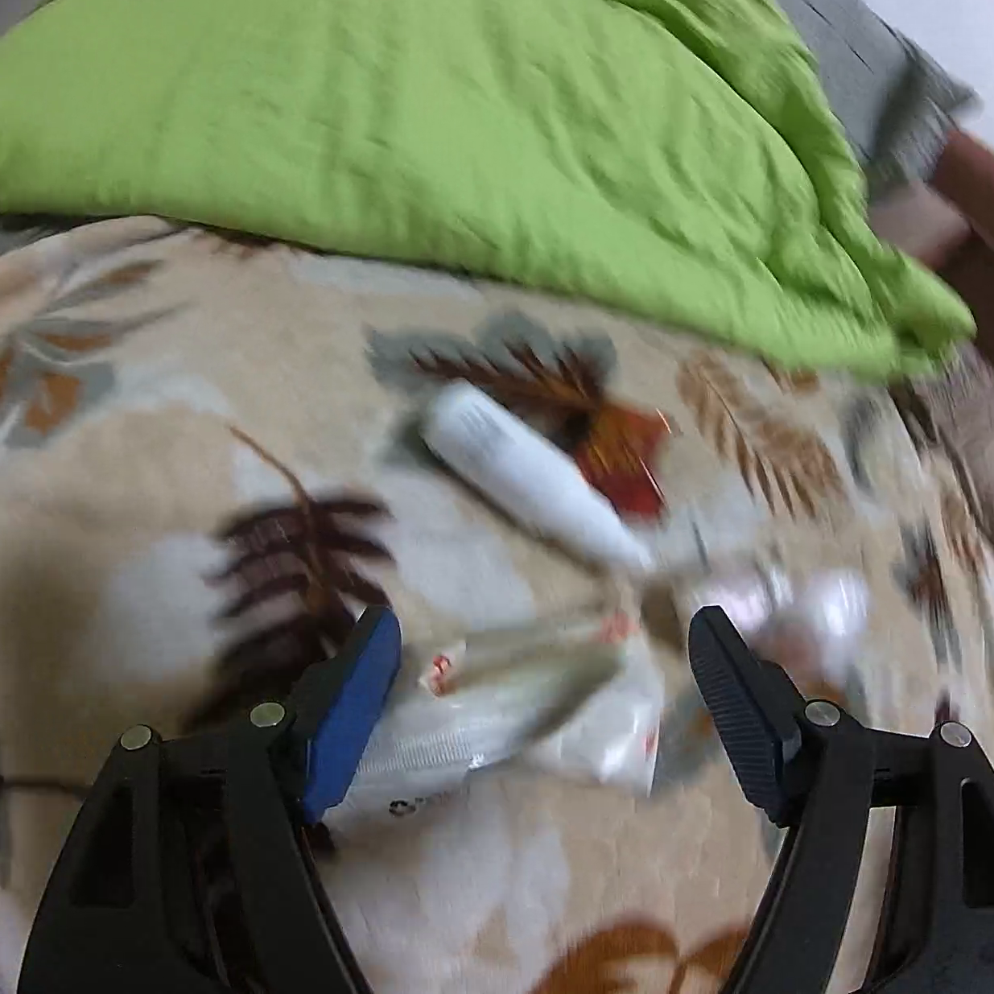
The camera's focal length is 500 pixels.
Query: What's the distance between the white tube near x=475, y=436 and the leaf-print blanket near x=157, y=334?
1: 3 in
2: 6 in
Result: 2
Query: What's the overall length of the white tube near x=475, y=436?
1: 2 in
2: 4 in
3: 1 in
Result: 2
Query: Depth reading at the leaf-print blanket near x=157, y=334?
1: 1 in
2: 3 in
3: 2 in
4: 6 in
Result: 4
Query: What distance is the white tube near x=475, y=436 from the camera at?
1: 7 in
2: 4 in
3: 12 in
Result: 1
